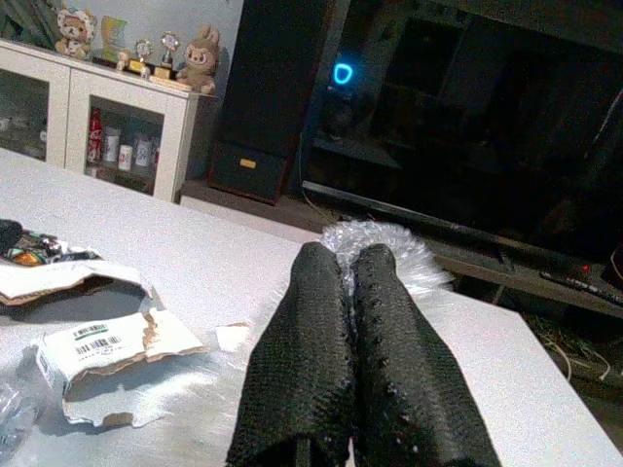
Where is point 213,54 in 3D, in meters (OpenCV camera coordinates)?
(-0.329, -0.594, 1.340)

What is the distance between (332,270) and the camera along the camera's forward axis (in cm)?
8.5

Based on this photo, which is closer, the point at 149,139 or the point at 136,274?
the point at 136,274

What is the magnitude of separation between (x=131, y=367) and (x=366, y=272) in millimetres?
273

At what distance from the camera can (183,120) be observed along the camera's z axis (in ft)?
3.783

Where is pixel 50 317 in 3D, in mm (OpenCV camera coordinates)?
(-241, 82, 364)

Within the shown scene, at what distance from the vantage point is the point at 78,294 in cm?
40.8

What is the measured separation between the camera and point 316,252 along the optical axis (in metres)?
0.094

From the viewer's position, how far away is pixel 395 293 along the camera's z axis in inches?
2.95

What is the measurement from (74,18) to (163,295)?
1.323m

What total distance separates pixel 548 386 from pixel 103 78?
1.276 m

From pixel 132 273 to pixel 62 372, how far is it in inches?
5.55

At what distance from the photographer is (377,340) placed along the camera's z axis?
0.065 metres

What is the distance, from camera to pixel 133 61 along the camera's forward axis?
52.94 inches

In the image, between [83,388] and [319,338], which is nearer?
[319,338]

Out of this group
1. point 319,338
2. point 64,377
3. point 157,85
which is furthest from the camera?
point 157,85

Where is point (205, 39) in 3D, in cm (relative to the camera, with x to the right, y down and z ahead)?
(-35.7, -64.9, 134.2)

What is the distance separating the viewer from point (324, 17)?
1.077m

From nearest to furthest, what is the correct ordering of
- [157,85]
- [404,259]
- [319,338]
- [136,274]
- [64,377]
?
[319,338] < [404,259] < [64,377] < [136,274] < [157,85]

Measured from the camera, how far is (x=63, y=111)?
1173 mm

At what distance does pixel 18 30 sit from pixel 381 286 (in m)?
1.668

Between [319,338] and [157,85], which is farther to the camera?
[157,85]

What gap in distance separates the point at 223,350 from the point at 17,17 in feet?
4.883
